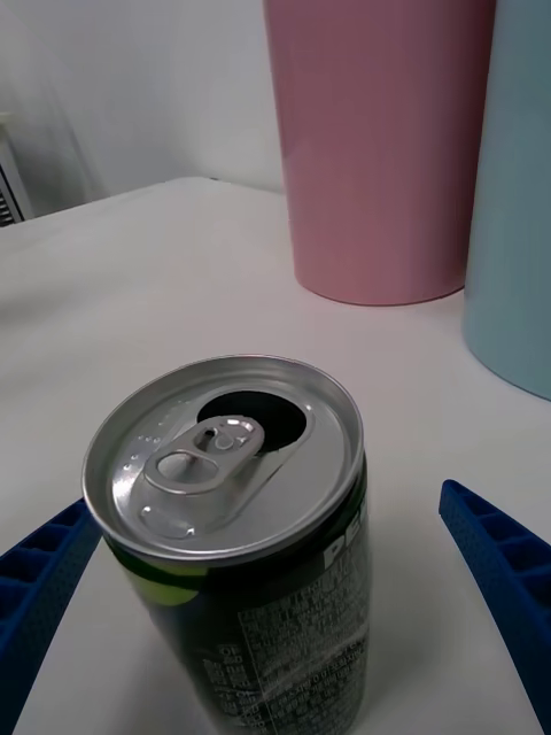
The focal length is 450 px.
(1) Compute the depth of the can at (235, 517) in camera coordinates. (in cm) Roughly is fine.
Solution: 7 centimeters.
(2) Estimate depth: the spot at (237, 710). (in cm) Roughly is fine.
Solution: 10 centimeters.
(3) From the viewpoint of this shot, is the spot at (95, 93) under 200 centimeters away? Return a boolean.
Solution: True
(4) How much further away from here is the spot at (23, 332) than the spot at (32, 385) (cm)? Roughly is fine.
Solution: 7 centimeters.
